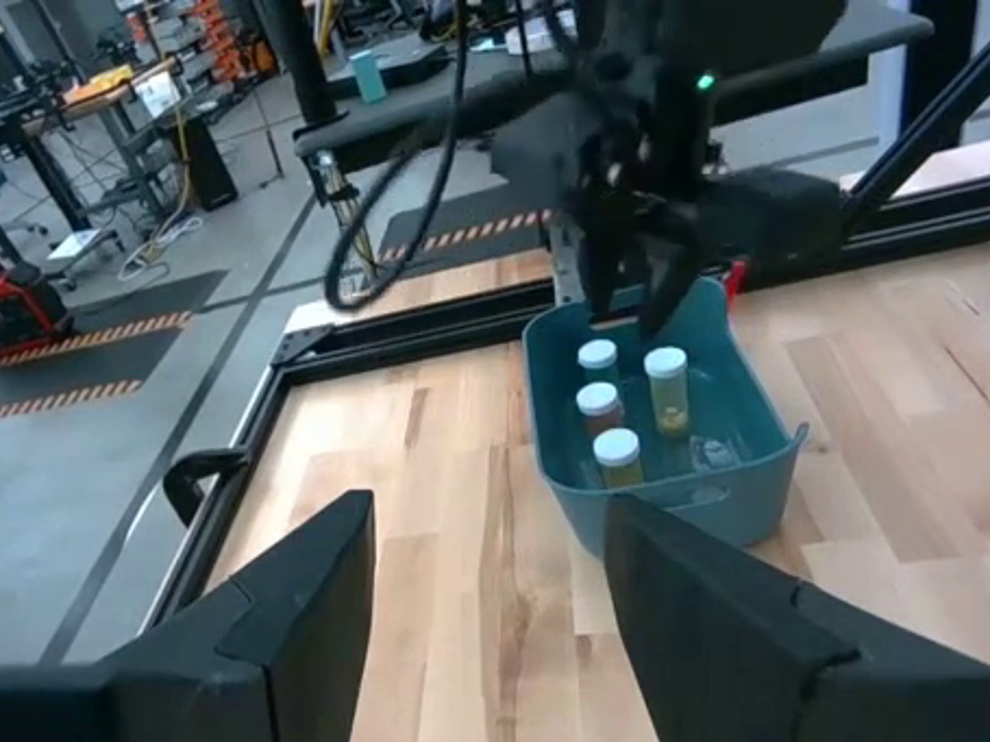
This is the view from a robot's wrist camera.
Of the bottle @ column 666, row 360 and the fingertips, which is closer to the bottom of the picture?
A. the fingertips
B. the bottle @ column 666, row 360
A. the fingertips
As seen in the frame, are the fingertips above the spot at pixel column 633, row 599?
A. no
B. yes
B. yes
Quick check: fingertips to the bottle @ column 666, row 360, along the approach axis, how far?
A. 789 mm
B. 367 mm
B. 367 mm
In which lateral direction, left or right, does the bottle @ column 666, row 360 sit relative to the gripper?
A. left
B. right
B. right
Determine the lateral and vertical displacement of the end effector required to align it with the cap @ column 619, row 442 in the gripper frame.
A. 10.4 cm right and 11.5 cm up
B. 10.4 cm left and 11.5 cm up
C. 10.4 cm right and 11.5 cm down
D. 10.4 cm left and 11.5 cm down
C. 10.4 cm right and 11.5 cm down
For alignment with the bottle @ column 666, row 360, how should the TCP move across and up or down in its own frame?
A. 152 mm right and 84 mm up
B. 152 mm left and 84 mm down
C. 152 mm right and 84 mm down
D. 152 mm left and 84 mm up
C. 152 mm right and 84 mm down
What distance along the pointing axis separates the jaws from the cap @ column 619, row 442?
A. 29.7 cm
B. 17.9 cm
A. 29.7 cm
